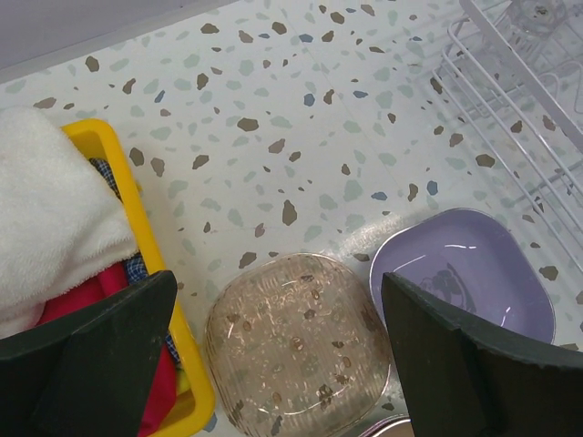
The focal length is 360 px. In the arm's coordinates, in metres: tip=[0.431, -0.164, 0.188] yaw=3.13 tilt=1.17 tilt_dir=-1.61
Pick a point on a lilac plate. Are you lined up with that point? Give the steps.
Lilac plate: pixel (460, 255)
Going straight down, the gripper lands at: (274, 312)
Gap right in the picture ≈ 0.176 m
Gap up in the picture ≈ 0.052 m
Picture right, in the arm's axes = (cos(yaw), sin(yaw)) = (cos(3.13), sin(3.13)) = (-1.000, 0.012)
Picture up, in the arm's axes = (-sin(yaw), cos(yaw)) = (-0.012, -1.000)
Move = gap right × picture right + gap up × picture up = 0.176 × (-1.000, 0.012) + 0.052 × (-0.012, -1.000) = (-0.177, -0.050) m
New position = tip + move = (0.431, -0.164) + (-0.177, -0.050) = (0.254, -0.214) m
Length of the move = √((-0.177)² + (-0.050)²) = 0.184 m
Lined up (within 0.02 m)? 0.184 ≥ 0.02, so no
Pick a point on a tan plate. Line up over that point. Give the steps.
Tan plate: pixel (298, 348)
Going straight down, the gripper lands at: (274, 312)
Gap right in the picture ≈ 0.020 m
Gap up in the picture ≈ -0.031 m
Picture right, in the arm's axes = (cos(yaw), sin(yaw)) = (cos(3.13), sin(3.13)) = (-1.000, 0.012)
Picture up, in the arm's axes = (-sin(yaw), cos(yaw)) = (-0.012, -1.000)
Move = gap right × picture right + gap up × picture up = 0.020 × (-1.000, 0.012) + (-0.031) × (-0.012, -1.000) = (-0.020, 0.031) m
New position = tip + move = (0.431, -0.164) + (-0.020, 0.031) = (0.411, -0.133) m
Length of the move = √((-0.020)² + 0.031²) = 0.037 m
Already lined up (within 0.02 m)? 0.037 ≥ 0.02, so no
